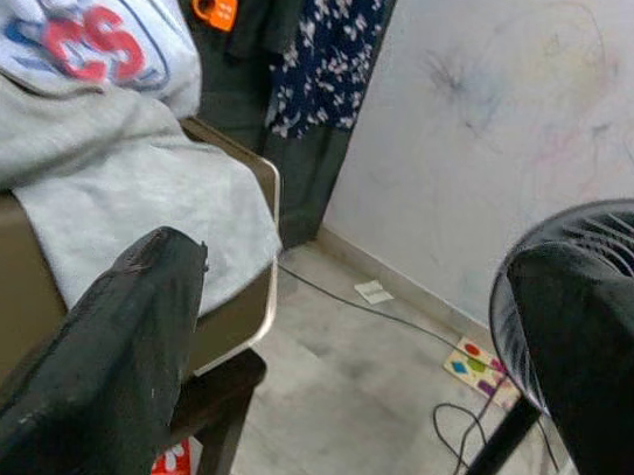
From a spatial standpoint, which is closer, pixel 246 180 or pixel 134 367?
pixel 134 367

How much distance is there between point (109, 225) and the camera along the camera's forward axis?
0.331 metres

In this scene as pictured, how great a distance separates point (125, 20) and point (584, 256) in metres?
0.433

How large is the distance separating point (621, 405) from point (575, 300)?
1.7 centimetres

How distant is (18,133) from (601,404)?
0.324 meters

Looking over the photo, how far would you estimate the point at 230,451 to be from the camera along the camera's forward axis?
71.6cm

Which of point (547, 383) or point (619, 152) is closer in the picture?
point (547, 383)

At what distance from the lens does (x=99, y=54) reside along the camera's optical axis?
0.394m

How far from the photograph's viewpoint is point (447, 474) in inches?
41.40

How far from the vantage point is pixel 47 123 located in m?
0.307

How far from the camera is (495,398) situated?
1.288m

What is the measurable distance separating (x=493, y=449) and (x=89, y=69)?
27.85 inches

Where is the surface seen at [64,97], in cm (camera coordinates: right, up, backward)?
(-17.7, 9.8, -33.4)

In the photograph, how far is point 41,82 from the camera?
0.323 meters

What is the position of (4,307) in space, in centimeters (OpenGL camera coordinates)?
(-20.0, -4.5, -30.6)

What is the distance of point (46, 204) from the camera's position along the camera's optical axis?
1.021 feet

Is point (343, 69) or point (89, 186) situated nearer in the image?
point (89, 186)

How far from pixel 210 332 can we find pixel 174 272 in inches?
15.36

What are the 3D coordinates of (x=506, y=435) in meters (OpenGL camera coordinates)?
(0.273, -0.286, -0.684)

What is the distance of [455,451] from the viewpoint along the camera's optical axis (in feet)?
3.631

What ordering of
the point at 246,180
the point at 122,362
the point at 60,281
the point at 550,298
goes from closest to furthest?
the point at 122,362 < the point at 550,298 < the point at 60,281 < the point at 246,180

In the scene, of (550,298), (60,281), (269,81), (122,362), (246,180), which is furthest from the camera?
(269,81)

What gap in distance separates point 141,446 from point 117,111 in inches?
13.42
